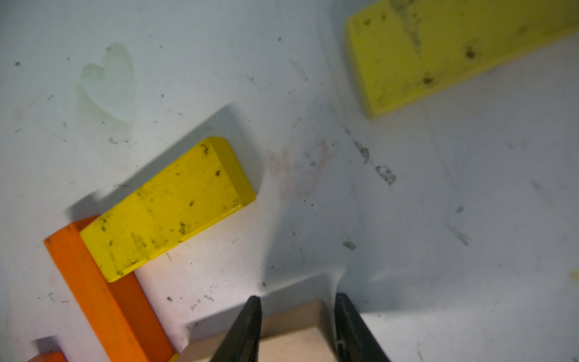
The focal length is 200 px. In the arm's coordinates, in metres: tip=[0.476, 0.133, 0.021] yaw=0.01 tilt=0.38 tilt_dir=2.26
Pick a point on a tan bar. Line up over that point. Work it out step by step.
Tan bar: pixel (291, 332)
Going straight down, the gripper lands at: (296, 295)
Error right in the image ≈ 0.001 m
Error up in the image ≈ -0.007 m
Image right, in the arm's axes = (cos(yaw), sin(yaw)) = (cos(0.01), sin(0.01)) = (1.000, 0.010)
Image up, in the arm's axes = (-sin(yaw), cos(yaw)) = (-0.010, 1.000)
Move = error right × image right + error up × image up = 0.001 × (1.000, 0.010) + (-0.007) × (-0.010, 1.000) = (0.001, -0.007) m
New position = tip + move = (0.476, 0.133) + (0.001, -0.007) = (0.477, 0.126) m
Length of the move = √(0.001² + (-0.007)²) = 0.007 m
Lined up before moving (within 0.02 m)? 0.007 < 0.02, so yes
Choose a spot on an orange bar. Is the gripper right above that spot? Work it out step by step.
Orange bar: pixel (103, 291)
Going straight down, the gripper lands at: (296, 295)
Error right in the image ≈ -0.102 m
Error up in the image ≈ -0.005 m
Image right, in the arm's axes = (cos(yaw), sin(yaw)) = (cos(0.01), sin(0.01)) = (1.000, 0.010)
Image up, in the arm's axes = (-sin(yaw), cos(yaw)) = (-0.010, 1.000)
Move = error right × image right + error up × image up = -0.102 × (1.000, 0.010) + (-0.005) × (-0.010, 1.000) = (-0.102, -0.006) m
New position = tip + move = (0.476, 0.133) + (-0.102, -0.006) = (0.374, 0.127) m
Length of the move = √((-0.102)² + (-0.006)²) = 0.102 m
Lined up (within 0.02 m)? 0.102 ≥ 0.02, so no
